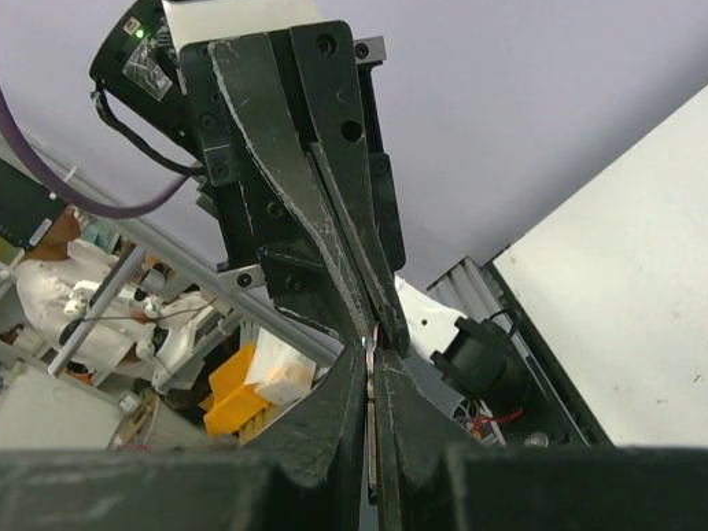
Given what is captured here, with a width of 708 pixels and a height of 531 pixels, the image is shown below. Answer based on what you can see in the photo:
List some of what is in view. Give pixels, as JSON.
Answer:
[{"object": "key", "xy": [371, 421]}]

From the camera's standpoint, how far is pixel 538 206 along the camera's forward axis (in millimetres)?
878

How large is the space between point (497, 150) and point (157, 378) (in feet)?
3.83

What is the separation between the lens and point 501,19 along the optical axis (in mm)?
712

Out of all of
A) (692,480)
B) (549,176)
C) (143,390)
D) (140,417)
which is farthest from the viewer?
(143,390)

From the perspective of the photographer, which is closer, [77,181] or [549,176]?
[77,181]

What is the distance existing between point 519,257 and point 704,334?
12.35 inches

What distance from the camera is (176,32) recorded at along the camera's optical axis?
0.670ft

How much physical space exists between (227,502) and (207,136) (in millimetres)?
187

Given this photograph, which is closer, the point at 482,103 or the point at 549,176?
the point at 482,103

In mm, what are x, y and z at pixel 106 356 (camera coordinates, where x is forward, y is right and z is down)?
(1571, -711, 262)

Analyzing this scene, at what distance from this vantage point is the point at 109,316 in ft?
4.62

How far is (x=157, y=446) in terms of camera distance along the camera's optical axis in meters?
2.72

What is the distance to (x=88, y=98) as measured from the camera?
0.69 meters

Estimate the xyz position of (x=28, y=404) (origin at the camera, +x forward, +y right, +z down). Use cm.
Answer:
(266.8, -159.2, 67.9)

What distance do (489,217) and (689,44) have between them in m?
0.38

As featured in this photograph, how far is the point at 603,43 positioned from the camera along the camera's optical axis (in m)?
0.75

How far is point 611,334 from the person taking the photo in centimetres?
63.0
